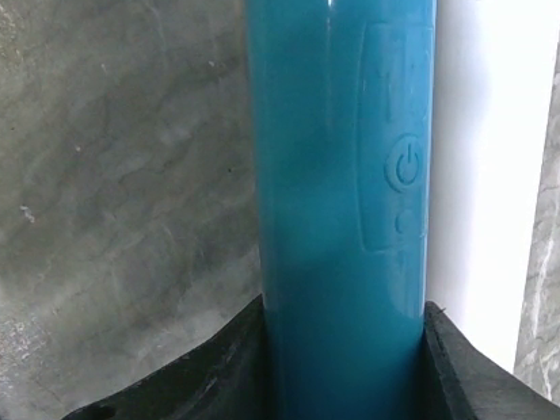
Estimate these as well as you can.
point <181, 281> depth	0.169 m.
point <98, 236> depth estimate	0.159 m.
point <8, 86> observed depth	0.145 m.
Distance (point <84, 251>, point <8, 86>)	0.043 m.
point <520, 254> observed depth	0.160 m.
